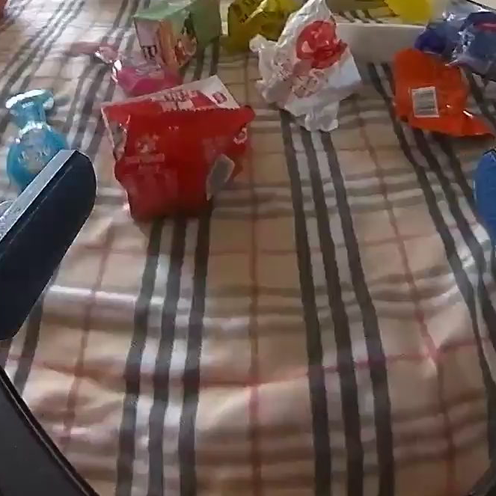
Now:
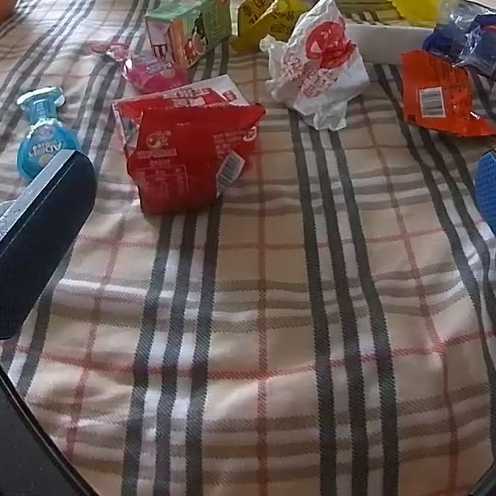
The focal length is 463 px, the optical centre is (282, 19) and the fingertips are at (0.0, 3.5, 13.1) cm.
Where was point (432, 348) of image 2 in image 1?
[427, 354]
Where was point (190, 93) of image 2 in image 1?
[179, 96]
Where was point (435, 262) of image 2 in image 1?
[430, 266]
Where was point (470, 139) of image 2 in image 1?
[465, 139]
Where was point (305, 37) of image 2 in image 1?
[295, 36]
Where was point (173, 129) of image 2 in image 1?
[162, 132]
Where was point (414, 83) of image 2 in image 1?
[406, 82]
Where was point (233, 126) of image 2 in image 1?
[223, 129]
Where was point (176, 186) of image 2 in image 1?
[165, 191]
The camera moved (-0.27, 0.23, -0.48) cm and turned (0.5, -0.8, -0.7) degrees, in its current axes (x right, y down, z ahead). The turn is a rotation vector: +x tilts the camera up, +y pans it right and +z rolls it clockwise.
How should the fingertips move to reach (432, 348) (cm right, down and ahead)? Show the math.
Same point in image 1: (427, 354)
Lens distortion: too large to triangulate
Depth by eye ≈ 15.7 cm
Right of the camera ≈ 6.6 cm
Down from the camera ≈ 14.5 cm
Offset = (right, down, depth) - fingertips = (6.6, 14.5, 15.7) - (0.0, 3.5, 13.1) = (6.6, 11.0, 2.6) cm
Between the fingers? no
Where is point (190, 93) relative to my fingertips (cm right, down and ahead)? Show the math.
Same point in image 1: (179, 96)
Lens distortion: small
With the camera's turn undone = (179, 96) rotated by (-0.5, 0.8, 0.7) degrees = (185, 99)
Parallax in y = 99 - 93 = 6 px, too small to triangulate
Depth by eye ≈ 25.9 cm
Right of the camera = (x - centre x) · depth / focal length = (190 - 282) · 25.9 / 463 = -5.1 cm
Down from the camera = (y - centre y) · depth / focal length = (93 - 19) · 25.9 / 463 = 4.1 cm
Offset = (right, down, depth) - fingertips = (-5.1, 4.1, 25.9) - (0.0, 3.5, 13.1) = (-5.1, 0.6, 12.8) cm
Between the fingers? no
